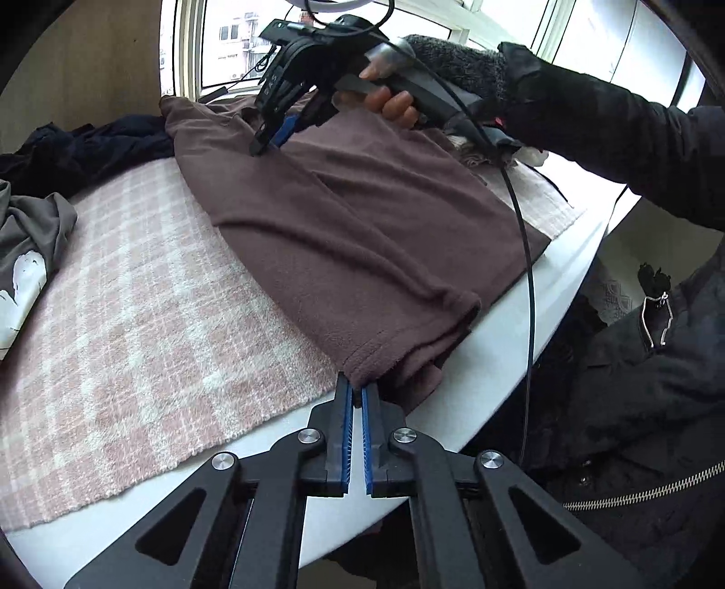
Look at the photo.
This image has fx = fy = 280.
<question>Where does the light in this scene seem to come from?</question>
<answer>Bright daylight comes in through the windows at the top of the photo.</answer>
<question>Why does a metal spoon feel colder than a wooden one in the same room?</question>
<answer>Metal conducts heat away from your hand faster than wood does.</answer>
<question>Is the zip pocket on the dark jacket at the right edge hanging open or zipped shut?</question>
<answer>It looks partly open.</answer>
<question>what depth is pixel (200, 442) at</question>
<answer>11.2 cm from the camera.</answer>
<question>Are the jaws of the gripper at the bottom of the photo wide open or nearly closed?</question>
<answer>They are nearly closed, with just a narrow gap between them.</answer>
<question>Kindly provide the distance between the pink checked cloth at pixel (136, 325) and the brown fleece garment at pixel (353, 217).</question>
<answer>Approximately 16.1 cm.</answer>
